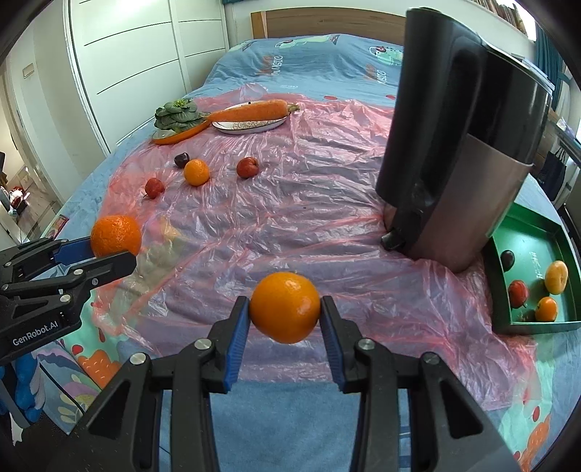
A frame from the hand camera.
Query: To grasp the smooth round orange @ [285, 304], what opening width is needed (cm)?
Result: roughly 3.6 cm
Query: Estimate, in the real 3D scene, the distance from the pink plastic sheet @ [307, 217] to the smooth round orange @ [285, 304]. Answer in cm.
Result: roughly 17.2 cm
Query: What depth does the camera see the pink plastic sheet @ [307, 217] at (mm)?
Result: roughly 263 mm
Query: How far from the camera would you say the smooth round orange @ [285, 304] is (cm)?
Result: roughly 10.5 cm
